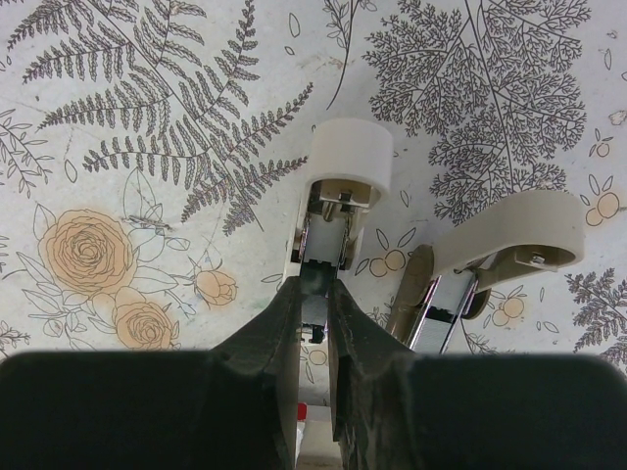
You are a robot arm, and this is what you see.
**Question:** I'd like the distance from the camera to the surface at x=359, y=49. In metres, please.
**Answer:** 0.149 m

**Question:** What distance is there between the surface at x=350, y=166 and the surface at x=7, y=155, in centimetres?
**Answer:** 15.2 cm

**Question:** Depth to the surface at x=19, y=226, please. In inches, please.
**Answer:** 6.4 in

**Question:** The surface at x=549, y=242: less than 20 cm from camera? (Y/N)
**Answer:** Y

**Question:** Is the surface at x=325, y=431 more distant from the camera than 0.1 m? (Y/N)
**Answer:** Y

